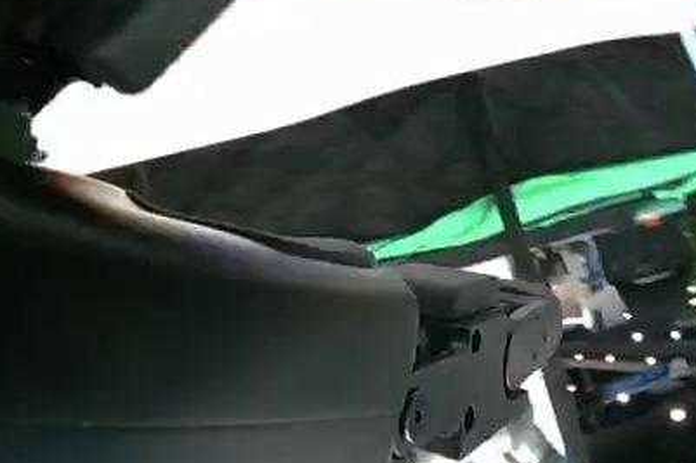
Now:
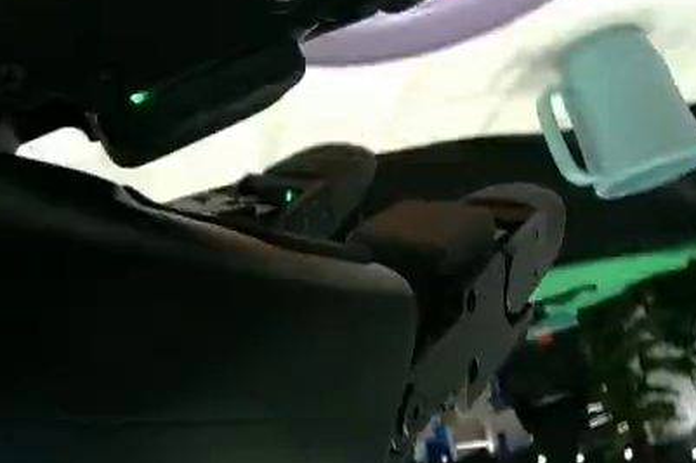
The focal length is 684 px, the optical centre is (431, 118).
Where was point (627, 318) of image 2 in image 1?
out of view
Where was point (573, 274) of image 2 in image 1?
[684, 161]
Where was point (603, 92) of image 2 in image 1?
out of view
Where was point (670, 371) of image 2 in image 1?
out of view
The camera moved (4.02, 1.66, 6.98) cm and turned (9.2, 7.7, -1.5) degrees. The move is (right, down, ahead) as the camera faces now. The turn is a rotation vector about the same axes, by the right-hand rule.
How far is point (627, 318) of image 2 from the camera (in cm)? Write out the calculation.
Same point in image 1: out of view, so can't triangulate
Depth ≈ 379.5 cm
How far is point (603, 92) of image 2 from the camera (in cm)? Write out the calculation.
Same point in image 1: out of view, so can't triangulate
Depth ≈ 43.3 cm
